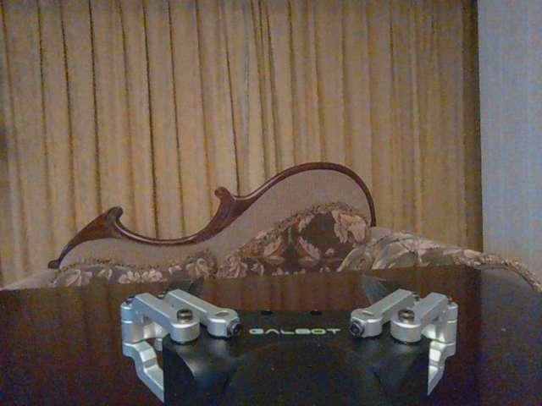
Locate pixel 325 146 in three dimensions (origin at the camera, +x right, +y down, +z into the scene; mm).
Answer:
(406, -407, 2306)

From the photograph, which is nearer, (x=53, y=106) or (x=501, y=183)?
(x=501, y=183)

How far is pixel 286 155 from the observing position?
2273 mm

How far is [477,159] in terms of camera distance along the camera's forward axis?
2335 millimetres

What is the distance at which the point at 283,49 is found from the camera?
2251 mm

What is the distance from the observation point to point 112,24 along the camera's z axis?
7.072 feet

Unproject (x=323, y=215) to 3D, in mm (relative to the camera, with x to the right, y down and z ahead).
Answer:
(255, 46, 1495)

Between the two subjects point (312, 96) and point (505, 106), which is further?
point (312, 96)

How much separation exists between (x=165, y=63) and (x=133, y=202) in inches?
37.43

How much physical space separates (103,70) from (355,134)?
5.713ft

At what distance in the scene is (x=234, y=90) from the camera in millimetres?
2216

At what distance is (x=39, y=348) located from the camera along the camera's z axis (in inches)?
13.80

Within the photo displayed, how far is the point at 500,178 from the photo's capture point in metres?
1.810

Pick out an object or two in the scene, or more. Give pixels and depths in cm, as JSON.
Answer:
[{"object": "dark tabletop", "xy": [77, 339], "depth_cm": 36.8}]

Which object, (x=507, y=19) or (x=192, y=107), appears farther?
(x=192, y=107)

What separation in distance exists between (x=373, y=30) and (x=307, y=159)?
1.014 meters

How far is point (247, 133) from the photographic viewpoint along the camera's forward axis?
2.231 m

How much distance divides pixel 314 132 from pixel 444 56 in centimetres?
107.1
